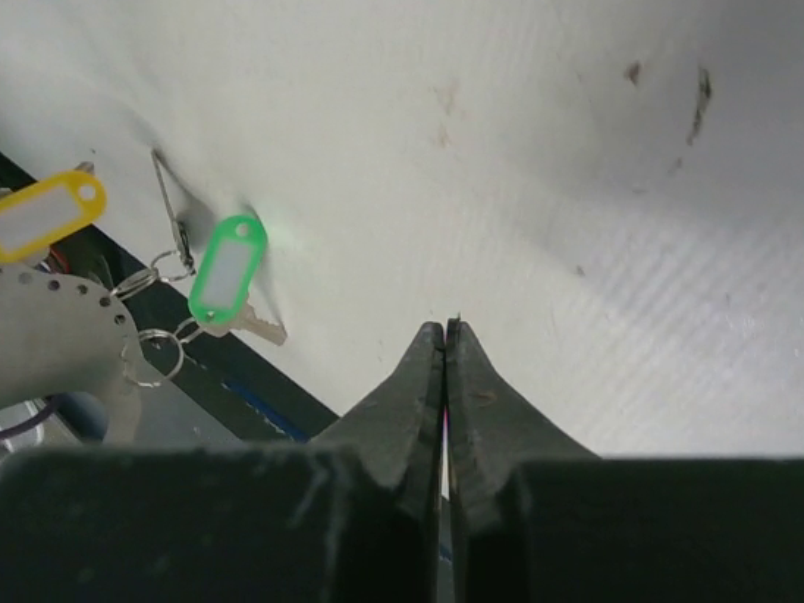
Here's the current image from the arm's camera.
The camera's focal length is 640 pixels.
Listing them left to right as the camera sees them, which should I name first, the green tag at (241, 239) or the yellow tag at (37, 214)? The yellow tag
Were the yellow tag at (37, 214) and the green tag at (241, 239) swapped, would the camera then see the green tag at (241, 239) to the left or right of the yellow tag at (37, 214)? Left
